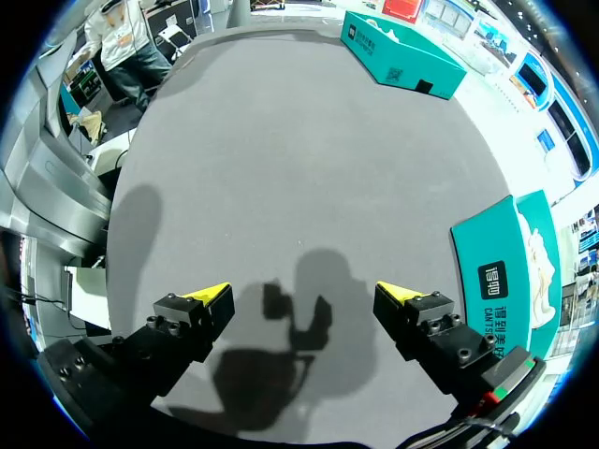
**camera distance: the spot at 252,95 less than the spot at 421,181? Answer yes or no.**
no

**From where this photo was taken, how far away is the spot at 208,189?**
0.27 m

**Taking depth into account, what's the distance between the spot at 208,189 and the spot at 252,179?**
0.07 m

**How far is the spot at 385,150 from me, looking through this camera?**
0.33 m

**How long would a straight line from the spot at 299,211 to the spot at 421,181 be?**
0.23 m

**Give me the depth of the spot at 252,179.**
0.29 m

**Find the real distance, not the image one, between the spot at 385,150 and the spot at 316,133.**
0.13 m

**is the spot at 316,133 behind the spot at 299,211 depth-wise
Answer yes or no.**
yes

